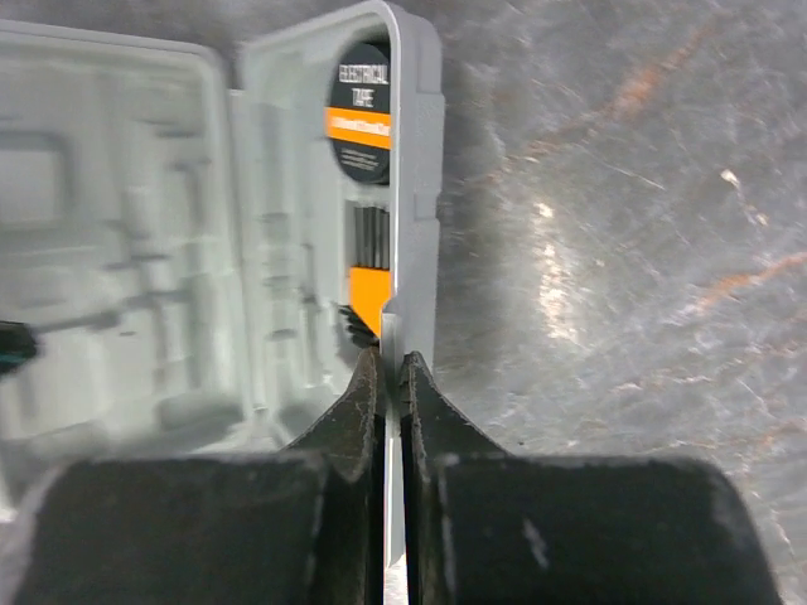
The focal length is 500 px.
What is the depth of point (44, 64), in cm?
19.6
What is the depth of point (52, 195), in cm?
20.7
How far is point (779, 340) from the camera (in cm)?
23.4
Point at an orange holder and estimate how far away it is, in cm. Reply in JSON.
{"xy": [366, 293], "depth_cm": 17.9}
